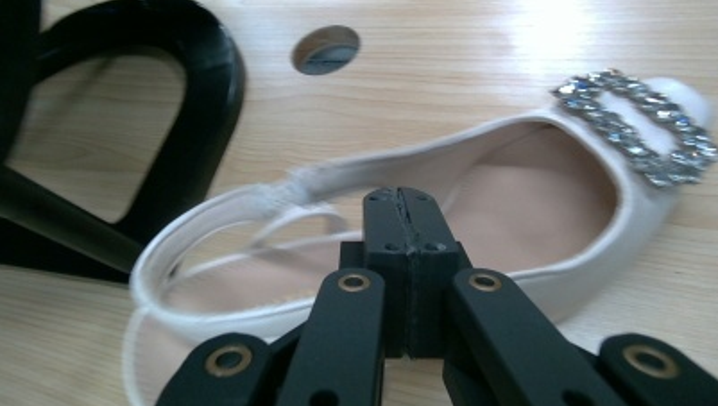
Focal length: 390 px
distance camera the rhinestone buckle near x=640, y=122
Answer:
Roughly 6.4 in
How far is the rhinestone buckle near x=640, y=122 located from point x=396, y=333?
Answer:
Roughly 6.0 in
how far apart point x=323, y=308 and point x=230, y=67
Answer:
Roughly 9.4 in
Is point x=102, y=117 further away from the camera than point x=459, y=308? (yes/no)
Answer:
Yes
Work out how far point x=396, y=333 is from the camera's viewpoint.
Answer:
Roughly 3.2 in
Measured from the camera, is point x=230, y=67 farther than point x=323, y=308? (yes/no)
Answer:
Yes
